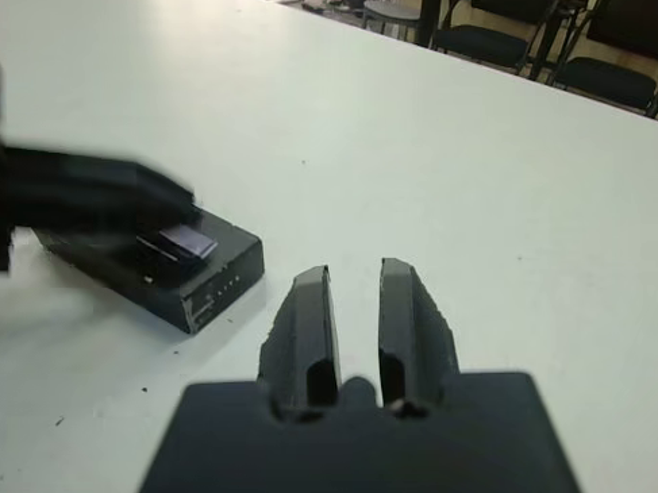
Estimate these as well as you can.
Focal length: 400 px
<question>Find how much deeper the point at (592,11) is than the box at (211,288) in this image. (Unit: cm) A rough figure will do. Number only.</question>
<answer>189</answer>
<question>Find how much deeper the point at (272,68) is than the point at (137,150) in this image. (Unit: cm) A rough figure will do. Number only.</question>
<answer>17</answer>
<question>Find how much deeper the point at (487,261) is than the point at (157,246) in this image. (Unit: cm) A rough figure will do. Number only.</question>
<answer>5</answer>
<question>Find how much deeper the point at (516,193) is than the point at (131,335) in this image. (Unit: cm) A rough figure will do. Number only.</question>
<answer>14</answer>
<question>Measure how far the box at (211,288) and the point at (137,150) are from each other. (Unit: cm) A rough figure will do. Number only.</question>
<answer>18</answer>
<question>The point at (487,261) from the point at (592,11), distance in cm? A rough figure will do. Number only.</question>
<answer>255</answer>
